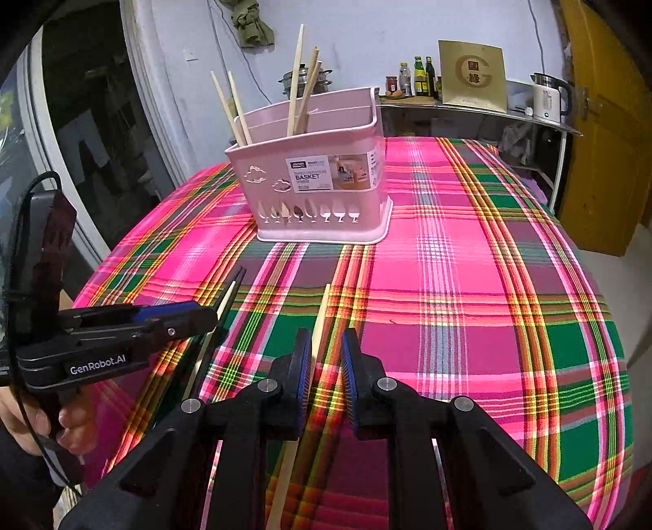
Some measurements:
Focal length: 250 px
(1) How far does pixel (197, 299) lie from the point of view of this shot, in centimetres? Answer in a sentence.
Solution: Pixel (197, 299) is at a depth of 22.9 cm.
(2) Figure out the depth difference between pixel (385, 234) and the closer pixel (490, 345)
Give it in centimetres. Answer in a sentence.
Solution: Behind pixel (490, 345), at a greater camera distance, sits pixel (385, 234), by 10.4 cm.
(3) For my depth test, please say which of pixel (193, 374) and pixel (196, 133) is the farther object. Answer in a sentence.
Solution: Between pixel (193, 374) and pixel (196, 133), the one lying at greater depth is pixel (196, 133).
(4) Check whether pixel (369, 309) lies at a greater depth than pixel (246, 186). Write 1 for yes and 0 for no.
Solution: 0
